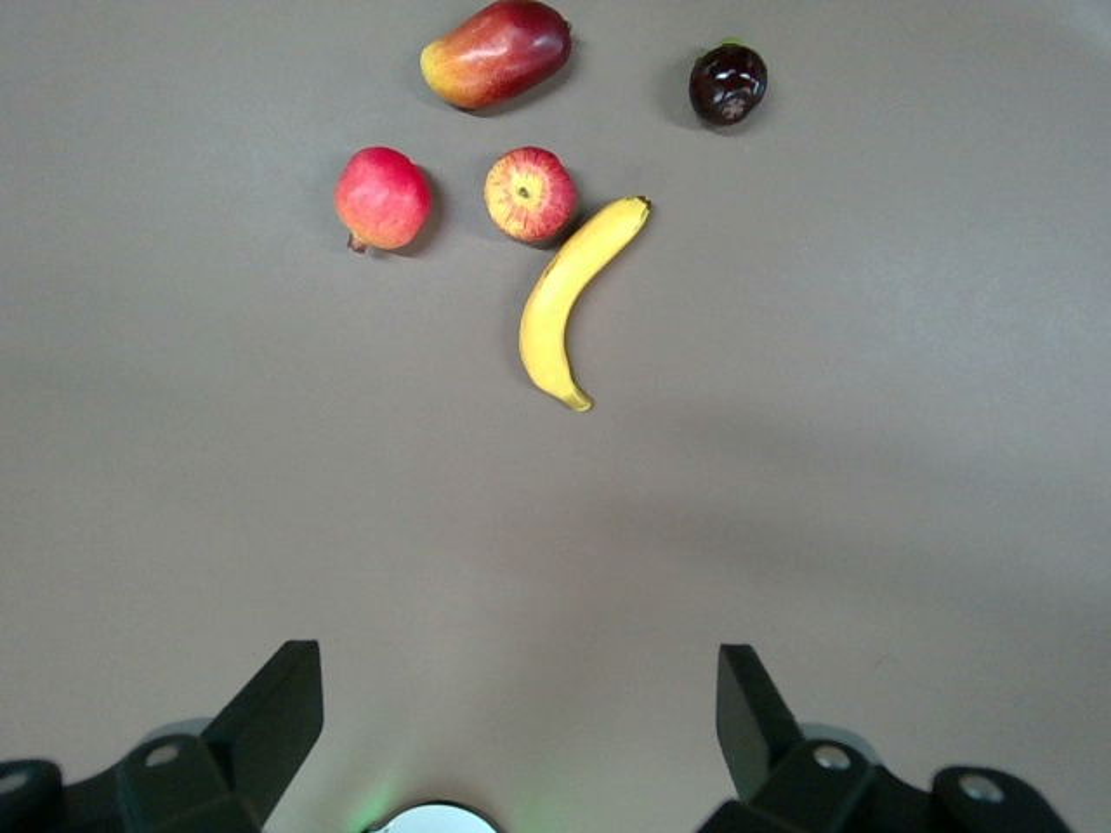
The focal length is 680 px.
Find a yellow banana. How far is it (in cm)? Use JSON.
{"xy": [551, 306], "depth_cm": 57.1}
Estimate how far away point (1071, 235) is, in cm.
58.0
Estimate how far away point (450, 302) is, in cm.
61.2
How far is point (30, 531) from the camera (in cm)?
66.7
